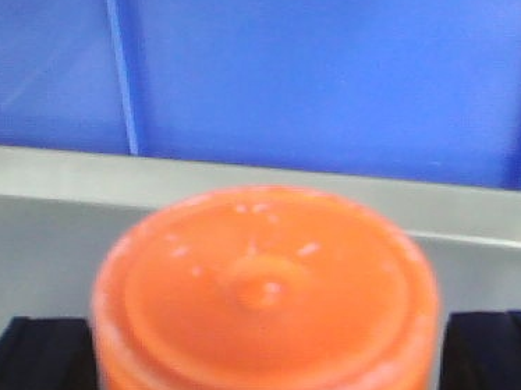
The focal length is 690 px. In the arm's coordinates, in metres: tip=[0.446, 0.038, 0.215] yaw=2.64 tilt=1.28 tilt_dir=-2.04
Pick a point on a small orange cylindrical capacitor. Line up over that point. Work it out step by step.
Small orange cylindrical capacitor: at (266, 334)
Spot straight below the gripper: (259, 342)
Error right in the image ~ 0.002 m
Error up in the image ~ -0.021 m
Image right, in the arm's axes = (cos(yaw), sin(yaw)) = (cos(2.64), sin(2.64)) = (-0.877, 0.481)
Image up, in the arm's axes = (-sin(yaw), cos(yaw)) = (-0.481, -0.877)
Move = error right * image right + error up * image up = 0.002 * (-0.877, 0.481) + (-0.021) * (-0.481, -0.877) = (0.008, 0.019) m
New position = tip + move = (0.446, 0.038) + (0.008, 0.019) = (0.454, 0.057) m
Distance to move = sqrt(0.008**2 + 0.019**2) = 0.021 m
Lined up before moving (within 0.02 m)? 0.021 >= 0.02, so no
